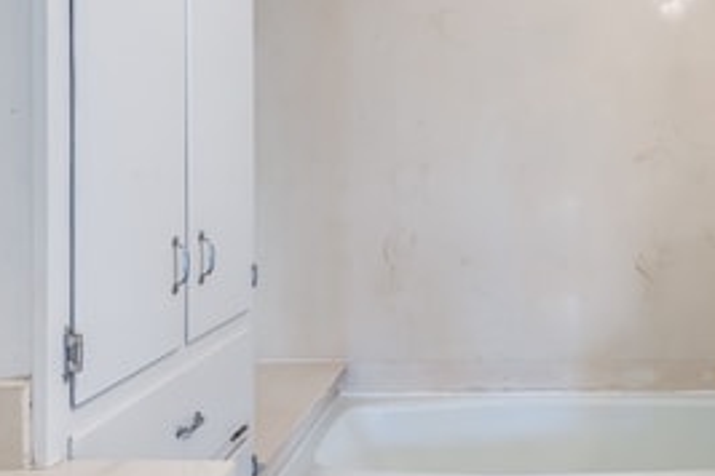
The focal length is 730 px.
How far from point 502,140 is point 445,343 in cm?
71

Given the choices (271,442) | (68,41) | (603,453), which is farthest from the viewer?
(603,453)

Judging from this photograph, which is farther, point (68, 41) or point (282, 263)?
point (282, 263)

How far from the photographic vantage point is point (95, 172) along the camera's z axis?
1.03 m

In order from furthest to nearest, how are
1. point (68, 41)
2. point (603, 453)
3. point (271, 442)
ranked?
point (603, 453) > point (271, 442) > point (68, 41)

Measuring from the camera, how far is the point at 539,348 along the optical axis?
7.96 feet

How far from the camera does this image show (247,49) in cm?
165

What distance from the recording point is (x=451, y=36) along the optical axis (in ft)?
7.92

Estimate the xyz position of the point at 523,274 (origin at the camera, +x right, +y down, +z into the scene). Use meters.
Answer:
(0.57, 0.12, 2.43)

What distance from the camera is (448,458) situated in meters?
2.42

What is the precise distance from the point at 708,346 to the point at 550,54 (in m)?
1.11

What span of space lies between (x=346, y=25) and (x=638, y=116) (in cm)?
103

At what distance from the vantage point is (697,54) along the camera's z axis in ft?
7.41

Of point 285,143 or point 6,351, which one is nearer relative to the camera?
point 6,351

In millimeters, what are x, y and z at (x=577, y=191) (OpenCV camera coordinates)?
(745, -158, 2368)

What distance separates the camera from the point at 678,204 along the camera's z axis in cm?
230

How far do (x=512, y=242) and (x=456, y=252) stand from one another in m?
0.19

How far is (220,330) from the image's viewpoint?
4.93 ft

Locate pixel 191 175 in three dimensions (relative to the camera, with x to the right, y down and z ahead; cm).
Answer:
(-27, -11, 134)

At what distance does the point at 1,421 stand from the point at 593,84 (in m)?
1.96

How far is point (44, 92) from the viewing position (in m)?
0.93

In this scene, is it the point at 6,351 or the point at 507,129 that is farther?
the point at 507,129

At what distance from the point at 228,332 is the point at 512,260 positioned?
3.89ft
